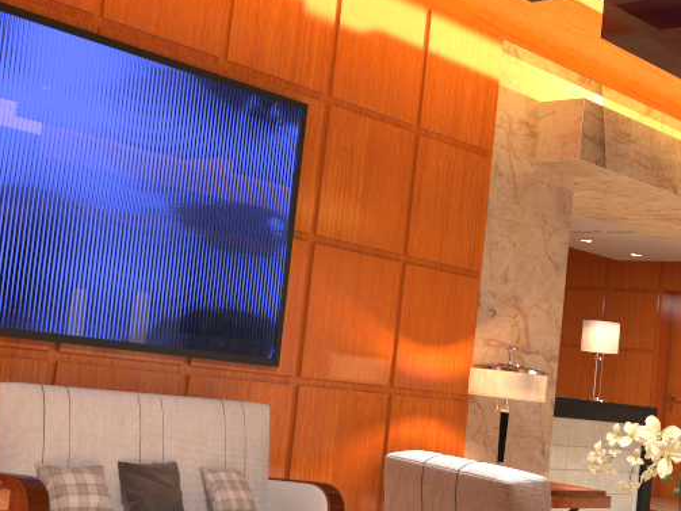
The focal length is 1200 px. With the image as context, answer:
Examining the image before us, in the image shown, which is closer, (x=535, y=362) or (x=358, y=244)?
(x=358, y=244)

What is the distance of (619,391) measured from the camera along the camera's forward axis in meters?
16.0

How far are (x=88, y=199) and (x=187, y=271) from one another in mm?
692

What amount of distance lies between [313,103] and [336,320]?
1240 millimetres

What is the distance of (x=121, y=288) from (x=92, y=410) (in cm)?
66

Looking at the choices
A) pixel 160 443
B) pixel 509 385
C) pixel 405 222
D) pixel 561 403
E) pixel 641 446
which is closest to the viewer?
pixel 160 443

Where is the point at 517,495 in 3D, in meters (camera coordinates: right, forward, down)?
(0.38, 2.59, 0.51)

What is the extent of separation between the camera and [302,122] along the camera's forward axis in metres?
6.59

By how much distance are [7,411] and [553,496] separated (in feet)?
10.9

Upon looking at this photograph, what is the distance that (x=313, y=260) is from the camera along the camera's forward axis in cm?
674

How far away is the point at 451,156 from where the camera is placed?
7641mm

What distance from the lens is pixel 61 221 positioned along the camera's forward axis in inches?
215

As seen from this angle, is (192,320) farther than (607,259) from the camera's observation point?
No

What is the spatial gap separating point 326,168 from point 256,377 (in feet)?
4.13

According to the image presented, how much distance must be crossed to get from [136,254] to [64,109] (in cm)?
79

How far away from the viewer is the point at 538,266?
844 centimetres

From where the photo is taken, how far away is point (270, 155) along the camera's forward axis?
6.42m

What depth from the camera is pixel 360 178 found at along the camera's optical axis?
23.0 feet

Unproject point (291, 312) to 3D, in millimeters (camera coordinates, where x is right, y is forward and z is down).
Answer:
(-271, 6624, 314)

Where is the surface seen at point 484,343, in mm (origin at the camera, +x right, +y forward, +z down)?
(947, 7993, 582)

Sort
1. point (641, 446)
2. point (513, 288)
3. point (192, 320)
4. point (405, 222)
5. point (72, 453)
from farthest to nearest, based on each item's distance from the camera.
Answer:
point (641, 446) > point (513, 288) > point (405, 222) > point (192, 320) > point (72, 453)

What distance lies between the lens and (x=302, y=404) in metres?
6.70

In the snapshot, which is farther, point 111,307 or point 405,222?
point 405,222
